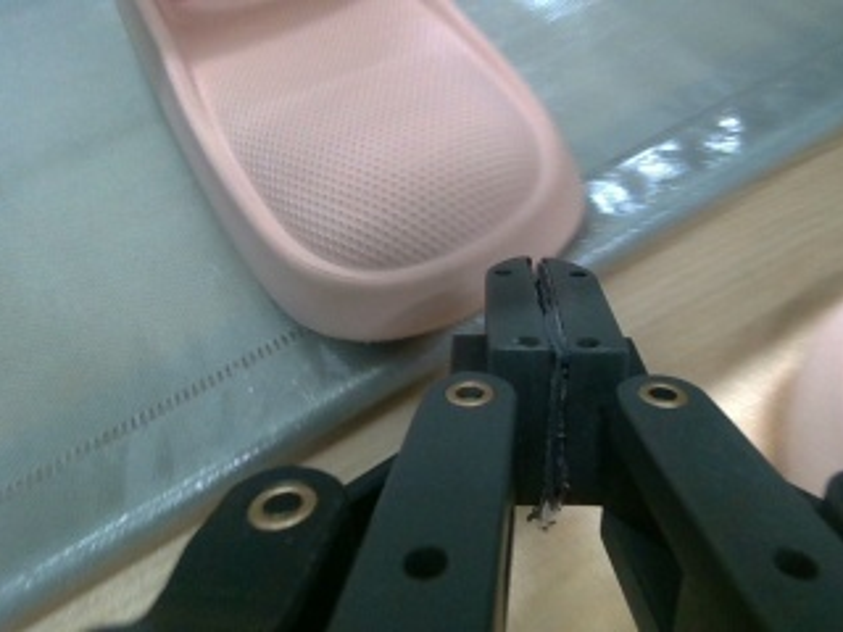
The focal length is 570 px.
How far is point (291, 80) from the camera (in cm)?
15.4
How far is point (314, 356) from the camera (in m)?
0.145
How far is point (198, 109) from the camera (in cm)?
14.9
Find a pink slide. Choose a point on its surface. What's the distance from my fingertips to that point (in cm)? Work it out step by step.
Where the fingertips would meet: pixel (523, 291), depth ≈ 10.8 cm
Pink slide: pixel (375, 151), depth ≈ 13.8 cm
Ahead = object depth - fingertip depth = 13.8 - 10.8 = 3.0 cm
Right of the fingertips ≈ -3.4 cm
Down from the fingertips ≈ -3.5 cm
Total distance = √(ahead² + right² + down²) = √(3.0² + (-3.4)² + (-3.5)²) = 5.7 cm
